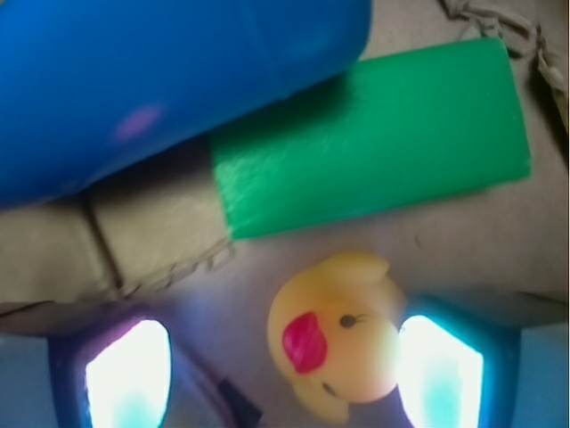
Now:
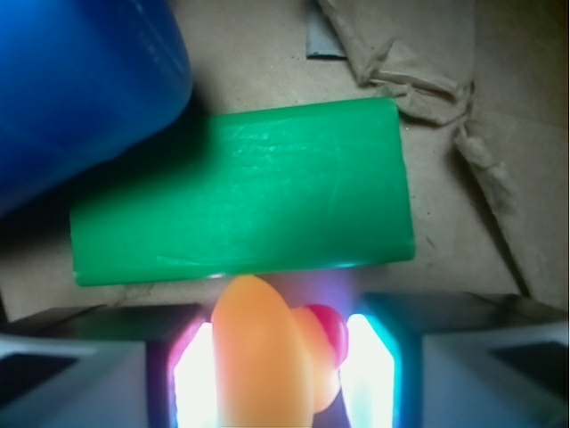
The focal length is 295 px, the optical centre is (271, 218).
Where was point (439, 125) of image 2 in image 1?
[520, 56]
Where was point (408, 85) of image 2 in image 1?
[495, 19]
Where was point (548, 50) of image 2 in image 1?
out of view
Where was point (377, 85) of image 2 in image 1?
[467, 18]
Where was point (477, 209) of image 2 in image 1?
[551, 131]
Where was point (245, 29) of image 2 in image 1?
out of view
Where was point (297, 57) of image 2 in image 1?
out of view
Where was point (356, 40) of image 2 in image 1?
out of view
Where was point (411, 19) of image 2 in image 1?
out of view
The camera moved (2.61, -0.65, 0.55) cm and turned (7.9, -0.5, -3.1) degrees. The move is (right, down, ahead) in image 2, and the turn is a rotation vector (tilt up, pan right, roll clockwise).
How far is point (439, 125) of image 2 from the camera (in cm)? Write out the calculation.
Match in image 1: (520, 56)
Lens distortion: too large to triangulate
Depth by eye ≈ 6.3 cm
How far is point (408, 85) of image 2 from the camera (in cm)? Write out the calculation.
Match in image 1: (495, 19)
Lens distortion: too large to triangulate
Depth by eye ≈ 6.1 cm
